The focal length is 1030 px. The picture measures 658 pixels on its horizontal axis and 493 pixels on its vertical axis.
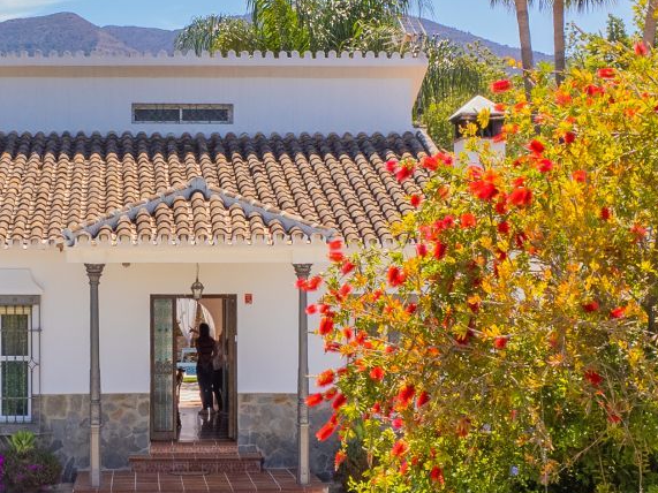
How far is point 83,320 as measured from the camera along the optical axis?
13898mm

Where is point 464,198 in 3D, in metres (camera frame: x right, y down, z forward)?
(0.74, -0.26, 5.91)

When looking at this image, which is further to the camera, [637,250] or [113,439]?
[113,439]

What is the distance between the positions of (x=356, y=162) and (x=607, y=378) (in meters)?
11.5

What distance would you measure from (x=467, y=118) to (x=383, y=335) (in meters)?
13.3

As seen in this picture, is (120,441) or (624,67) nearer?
(624,67)

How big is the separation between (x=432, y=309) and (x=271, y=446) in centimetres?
905

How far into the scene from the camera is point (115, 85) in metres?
17.2

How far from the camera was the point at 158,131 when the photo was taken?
17359mm

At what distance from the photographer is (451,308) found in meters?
5.75

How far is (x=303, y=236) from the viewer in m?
13.2

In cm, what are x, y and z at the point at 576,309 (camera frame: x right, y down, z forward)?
(124, 33, 549)

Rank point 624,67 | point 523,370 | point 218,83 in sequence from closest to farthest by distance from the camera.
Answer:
point 523,370 < point 624,67 < point 218,83

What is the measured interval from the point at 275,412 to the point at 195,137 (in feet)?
17.3

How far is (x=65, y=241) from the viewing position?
12.6m

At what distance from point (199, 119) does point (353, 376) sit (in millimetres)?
12054

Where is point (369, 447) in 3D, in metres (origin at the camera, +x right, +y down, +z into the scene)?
(0.24, 1.24, 6.41)

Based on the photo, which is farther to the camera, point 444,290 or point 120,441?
point 120,441

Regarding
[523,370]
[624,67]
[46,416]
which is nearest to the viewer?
[523,370]

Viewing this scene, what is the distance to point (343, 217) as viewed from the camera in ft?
48.6

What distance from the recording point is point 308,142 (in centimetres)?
1749

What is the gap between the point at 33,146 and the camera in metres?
16.5

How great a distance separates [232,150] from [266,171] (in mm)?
1045
